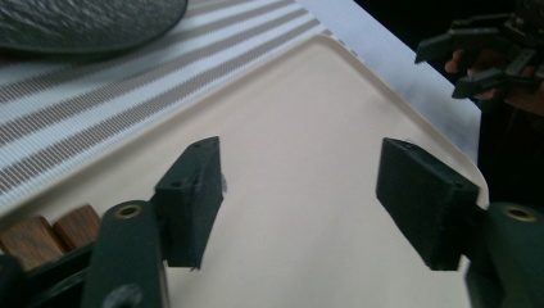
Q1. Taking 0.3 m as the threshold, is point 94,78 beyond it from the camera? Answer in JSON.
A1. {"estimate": false}

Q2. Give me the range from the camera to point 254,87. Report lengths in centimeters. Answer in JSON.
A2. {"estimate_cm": 24.0}

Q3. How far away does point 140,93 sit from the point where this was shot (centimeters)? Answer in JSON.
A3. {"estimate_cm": 18.8}

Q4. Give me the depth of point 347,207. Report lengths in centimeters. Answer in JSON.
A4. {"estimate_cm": 21.4}

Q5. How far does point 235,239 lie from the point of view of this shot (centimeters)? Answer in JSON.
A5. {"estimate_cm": 16.0}

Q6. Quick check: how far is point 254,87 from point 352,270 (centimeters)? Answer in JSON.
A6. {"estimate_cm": 16.0}

